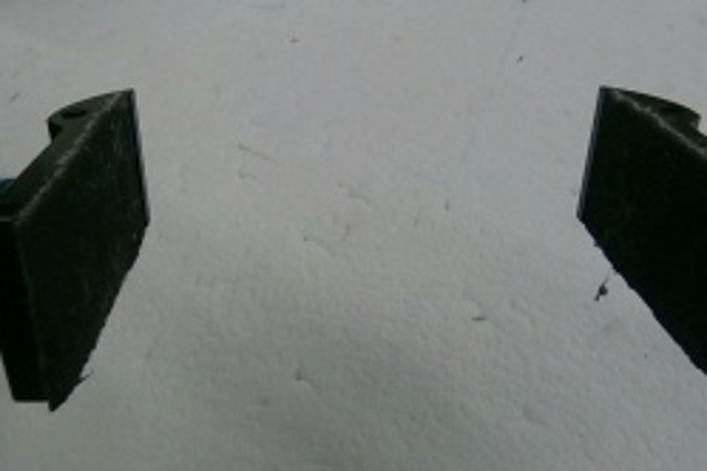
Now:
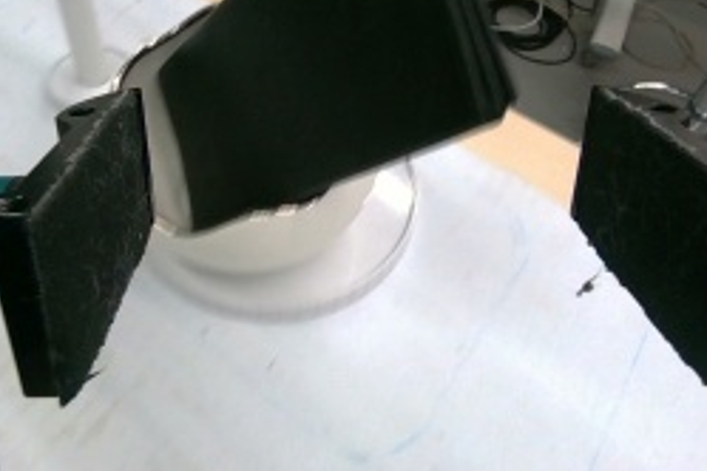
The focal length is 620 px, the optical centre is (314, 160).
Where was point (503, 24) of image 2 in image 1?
out of view
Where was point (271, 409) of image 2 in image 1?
out of view
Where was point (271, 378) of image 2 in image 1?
out of view
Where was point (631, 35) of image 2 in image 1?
out of view
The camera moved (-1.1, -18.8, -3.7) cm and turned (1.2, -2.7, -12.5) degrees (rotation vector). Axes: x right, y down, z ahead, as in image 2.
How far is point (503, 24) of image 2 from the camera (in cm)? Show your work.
Same point in image 1: out of view, so can't triangulate
Estimated depth ≈ 153.8 cm
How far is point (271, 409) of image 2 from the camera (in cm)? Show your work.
Same point in image 1: out of view, so can't triangulate
Estimated depth ≈ 28.7 cm
